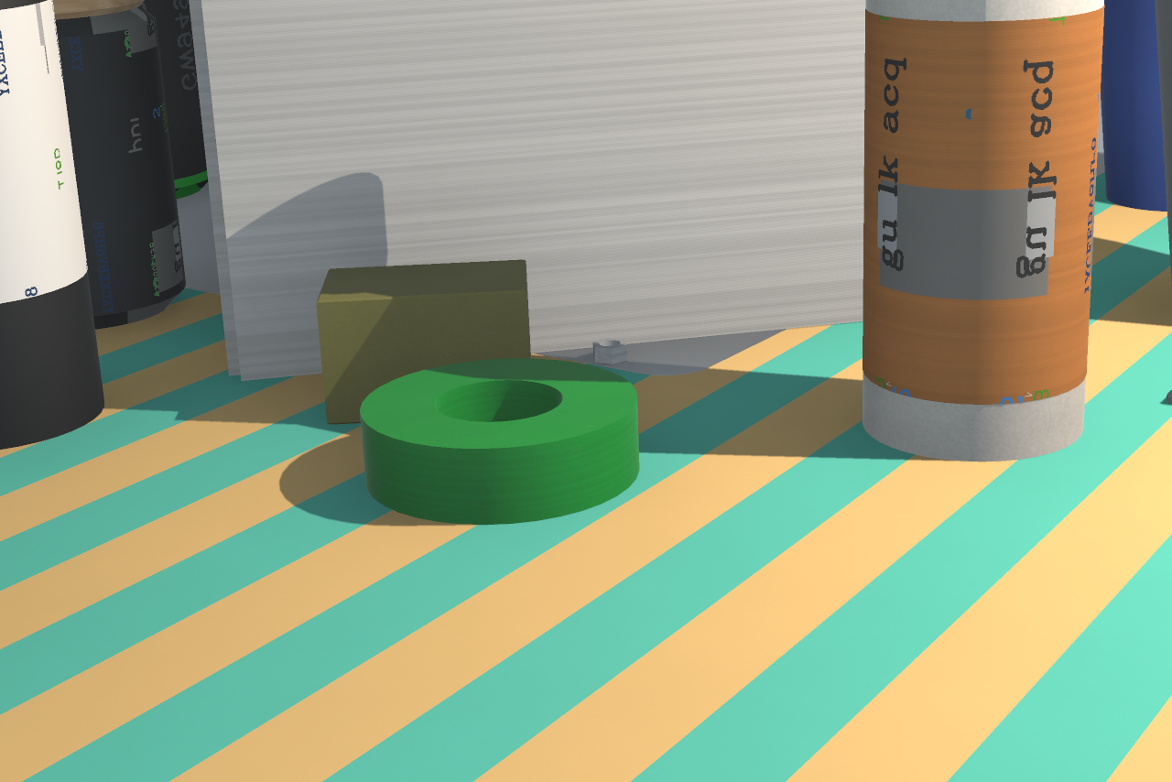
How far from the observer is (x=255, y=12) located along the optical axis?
512mm

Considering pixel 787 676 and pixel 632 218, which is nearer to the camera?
pixel 787 676

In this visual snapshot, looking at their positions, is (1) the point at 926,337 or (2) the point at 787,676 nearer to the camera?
(2) the point at 787,676

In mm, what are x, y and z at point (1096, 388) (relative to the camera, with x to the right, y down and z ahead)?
(140, -1, 507)

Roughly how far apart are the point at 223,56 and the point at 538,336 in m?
0.12

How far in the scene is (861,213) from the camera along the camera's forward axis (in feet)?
1.85

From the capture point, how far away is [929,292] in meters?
0.45

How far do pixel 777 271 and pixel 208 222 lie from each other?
0.28 meters

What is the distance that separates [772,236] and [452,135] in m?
0.10

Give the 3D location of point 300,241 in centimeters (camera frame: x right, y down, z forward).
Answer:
(-8.3, -4.3, 53.4)

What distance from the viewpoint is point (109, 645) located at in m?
0.38

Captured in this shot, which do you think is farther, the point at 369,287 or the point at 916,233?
the point at 369,287

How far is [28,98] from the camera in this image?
0.48m

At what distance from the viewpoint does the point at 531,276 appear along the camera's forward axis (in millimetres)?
551

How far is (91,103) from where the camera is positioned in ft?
1.89

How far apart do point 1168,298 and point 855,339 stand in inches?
4.28

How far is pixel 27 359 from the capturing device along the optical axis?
493 millimetres

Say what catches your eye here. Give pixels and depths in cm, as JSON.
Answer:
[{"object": "nut", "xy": [610, 351], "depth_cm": 54.2}]
